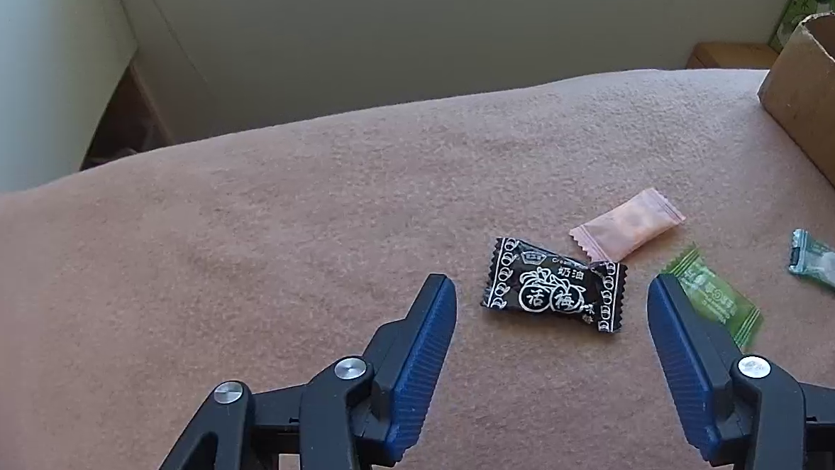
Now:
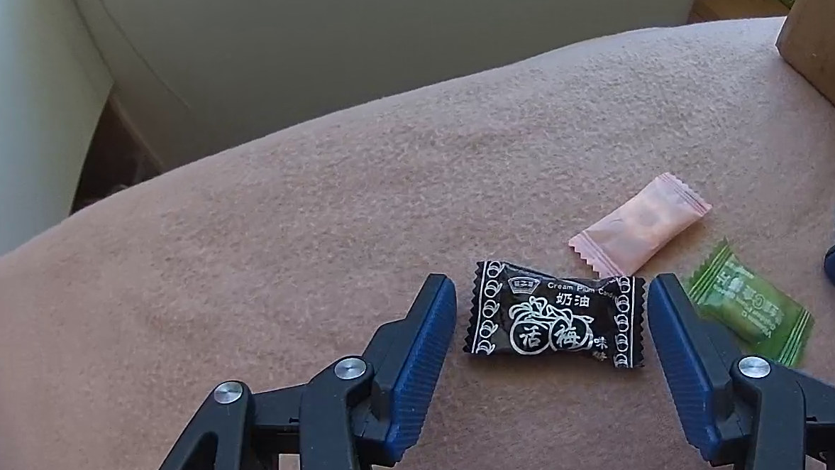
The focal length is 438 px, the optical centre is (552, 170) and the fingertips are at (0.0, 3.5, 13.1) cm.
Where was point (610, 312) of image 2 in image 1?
[598, 287]
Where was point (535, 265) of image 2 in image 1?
[543, 245]
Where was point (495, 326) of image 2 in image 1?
[507, 288]
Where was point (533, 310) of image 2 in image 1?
[539, 277]
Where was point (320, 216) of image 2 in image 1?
[365, 189]
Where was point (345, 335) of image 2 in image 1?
[382, 286]
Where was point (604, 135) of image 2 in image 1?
[604, 153]
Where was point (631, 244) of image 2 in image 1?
[619, 239]
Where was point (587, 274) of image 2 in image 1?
[582, 257]
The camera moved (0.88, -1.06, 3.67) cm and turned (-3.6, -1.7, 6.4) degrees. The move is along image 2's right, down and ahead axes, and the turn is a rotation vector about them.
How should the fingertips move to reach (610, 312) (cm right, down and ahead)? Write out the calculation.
In image 1: (598, 287)
Lens distortion: small
With the camera's turn undone = (598, 287) rotated by (3.6, 1.7, -6.4) degrees = (622, 252)
Disparity in y = 252 - 312 = -60 px
Pixels from centre = 252 - 170 = 82 px
Depth = (focal length * move down - pixels from centre * move ahead) / disparity = (438 * (-1.06) - 82 * 3.67) / (-60) = (-464.28 - 300.94) / (-60) = -765.22 / (-60) = 12.8 cm
Right of the camera ≈ 1.8 cm
Down from the camera ≈ 4.3 cm
Offset = (right, down, depth) - fingertips = (1.8, 4.3, 12.8) - (0.0, 3.5, 13.1) = (1.8, 0.8, -0.3) cm
Between the fingers? yes
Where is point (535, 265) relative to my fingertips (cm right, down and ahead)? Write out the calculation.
In image 1: (543, 245)
Lens distortion: small
With the camera's turn undone = (543, 245) rotated by (3.6, 1.7, -6.4) degrees = (563, 217)
Disparity in y = 217 - 265 = -48 px
Pixels from centre = 217 - 170 = 47 px
Depth = (focal length * move down - pixels from centre * move ahead) / disparity = (438 * (-1.06) - 47 * 3.67) / (-48) = (-464.28 - 172.49) / (-48) = -636.77 / (-48) = 13.3 cm
Right of the camera = (x - centre x) * depth / focal length = (535 - 552) * 13.3 / 438 = -0.5 cm
Down from the camera = (y - centre y) * depth / focal length = (265 - 170) * 13.3 / 438 = 2.9 cm
Offset = (right, down, depth) - fingertips = (-0.5, 2.9, 13.3) - (0.0, 3.5, 13.1) = (-0.5, -0.6, 0.2) cm
Between the fingers? yes
